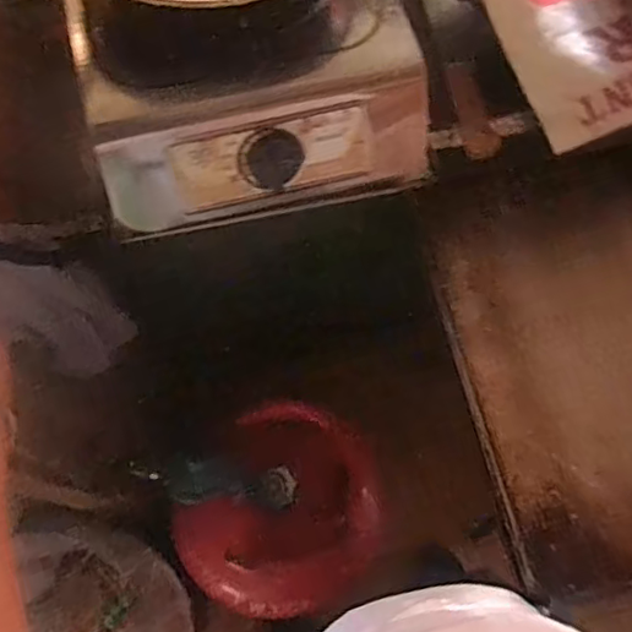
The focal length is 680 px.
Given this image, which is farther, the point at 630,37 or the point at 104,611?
the point at 104,611

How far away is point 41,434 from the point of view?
81.8 centimetres

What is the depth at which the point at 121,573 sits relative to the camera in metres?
1.00

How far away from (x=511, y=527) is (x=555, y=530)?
0.132 ft

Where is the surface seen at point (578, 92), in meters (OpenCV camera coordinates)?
(0.239, -0.205, 0.602)

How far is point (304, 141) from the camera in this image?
590mm

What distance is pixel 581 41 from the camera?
59.7 centimetres

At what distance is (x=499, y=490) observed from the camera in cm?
68.1

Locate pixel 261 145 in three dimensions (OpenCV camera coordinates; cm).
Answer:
(-4.7, -15.2, 58.7)

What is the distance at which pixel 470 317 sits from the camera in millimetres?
727

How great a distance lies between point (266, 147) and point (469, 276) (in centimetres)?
28.4

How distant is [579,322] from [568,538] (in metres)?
0.22

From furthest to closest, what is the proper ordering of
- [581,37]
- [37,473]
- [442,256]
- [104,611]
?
[104,611] → [37,473] → [442,256] → [581,37]

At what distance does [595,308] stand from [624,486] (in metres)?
0.19

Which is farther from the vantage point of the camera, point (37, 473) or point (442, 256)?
point (37, 473)

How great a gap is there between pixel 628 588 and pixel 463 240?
1.224 feet

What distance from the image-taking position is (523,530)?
668 mm

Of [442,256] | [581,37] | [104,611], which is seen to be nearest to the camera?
[581,37]

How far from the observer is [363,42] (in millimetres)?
589

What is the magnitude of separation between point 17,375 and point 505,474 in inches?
21.55

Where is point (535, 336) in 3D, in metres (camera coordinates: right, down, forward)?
(0.236, 0.019, 0.731)

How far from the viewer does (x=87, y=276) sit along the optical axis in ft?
2.74
